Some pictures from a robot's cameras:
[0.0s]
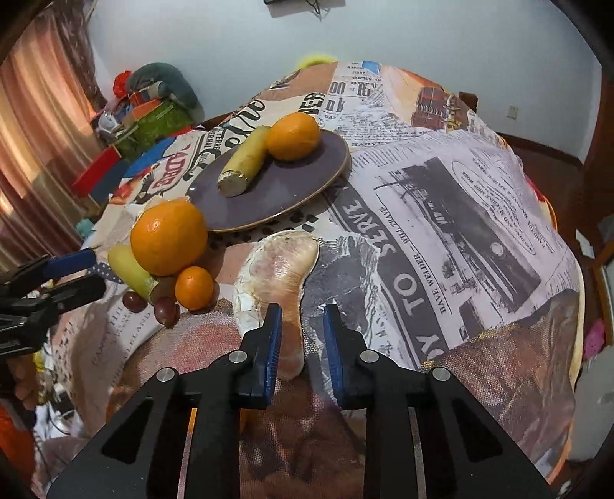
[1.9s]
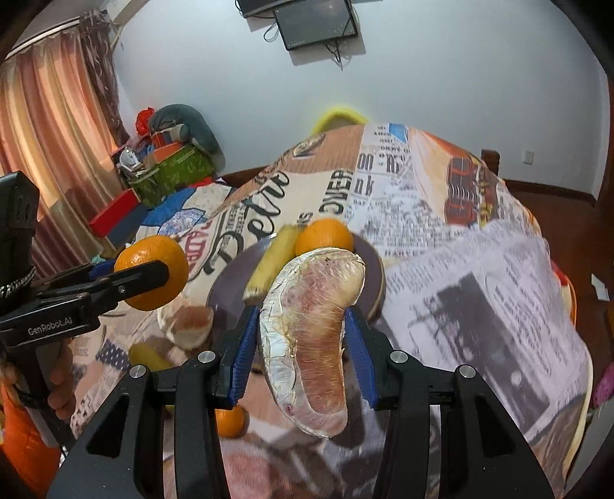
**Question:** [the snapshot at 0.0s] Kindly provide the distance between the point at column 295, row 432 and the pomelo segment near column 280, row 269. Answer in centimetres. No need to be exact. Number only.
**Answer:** 10

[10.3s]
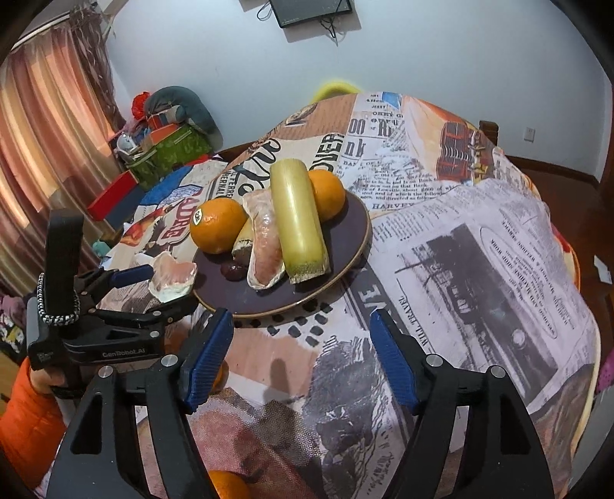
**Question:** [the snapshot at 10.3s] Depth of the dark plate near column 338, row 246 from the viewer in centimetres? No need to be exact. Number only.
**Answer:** 21

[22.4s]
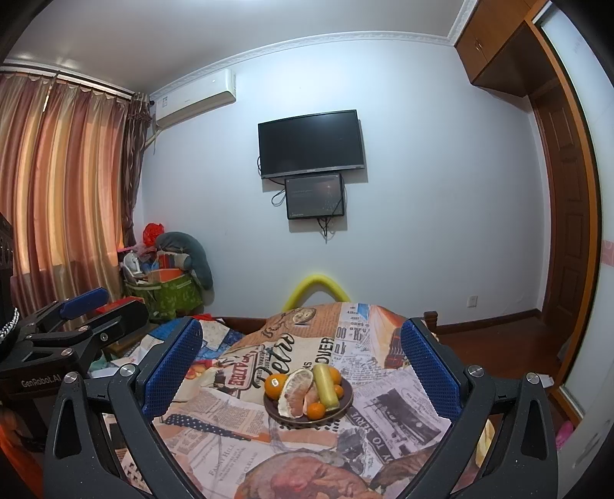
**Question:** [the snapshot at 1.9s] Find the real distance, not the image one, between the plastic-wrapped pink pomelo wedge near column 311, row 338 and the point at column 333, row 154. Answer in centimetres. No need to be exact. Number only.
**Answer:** 45

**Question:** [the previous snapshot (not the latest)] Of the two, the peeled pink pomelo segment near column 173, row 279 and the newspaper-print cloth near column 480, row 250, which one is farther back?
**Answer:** peeled pink pomelo segment

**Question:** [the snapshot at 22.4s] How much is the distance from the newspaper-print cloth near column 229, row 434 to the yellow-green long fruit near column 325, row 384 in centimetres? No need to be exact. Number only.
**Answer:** 22

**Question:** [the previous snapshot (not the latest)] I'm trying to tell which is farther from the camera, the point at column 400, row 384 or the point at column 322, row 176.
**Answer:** point at column 322, row 176

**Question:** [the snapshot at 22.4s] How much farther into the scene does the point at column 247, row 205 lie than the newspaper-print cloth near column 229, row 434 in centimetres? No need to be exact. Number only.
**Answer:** 142

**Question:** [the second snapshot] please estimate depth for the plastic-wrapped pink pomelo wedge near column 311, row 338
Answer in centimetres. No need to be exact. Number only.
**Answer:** 11

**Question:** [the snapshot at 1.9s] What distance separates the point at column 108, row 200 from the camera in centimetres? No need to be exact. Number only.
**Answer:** 131

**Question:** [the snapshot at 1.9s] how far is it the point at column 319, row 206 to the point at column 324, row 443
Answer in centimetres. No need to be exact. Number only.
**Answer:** 33

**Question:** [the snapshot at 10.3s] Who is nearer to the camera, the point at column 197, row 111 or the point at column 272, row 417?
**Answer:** point at column 272, row 417

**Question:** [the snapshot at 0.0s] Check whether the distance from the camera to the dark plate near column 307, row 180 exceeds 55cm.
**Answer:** no

